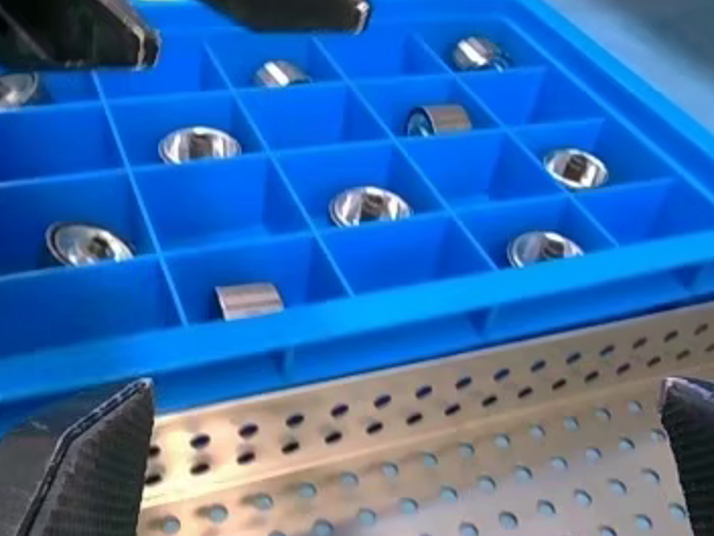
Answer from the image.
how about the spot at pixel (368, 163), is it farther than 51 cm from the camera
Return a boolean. False
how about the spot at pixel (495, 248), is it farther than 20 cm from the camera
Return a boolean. True
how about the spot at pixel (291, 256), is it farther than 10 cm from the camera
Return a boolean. True
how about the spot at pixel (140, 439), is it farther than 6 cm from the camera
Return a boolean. True
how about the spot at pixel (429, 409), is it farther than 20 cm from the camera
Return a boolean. True
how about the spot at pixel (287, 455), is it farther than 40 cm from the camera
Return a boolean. False
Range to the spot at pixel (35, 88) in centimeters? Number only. 34
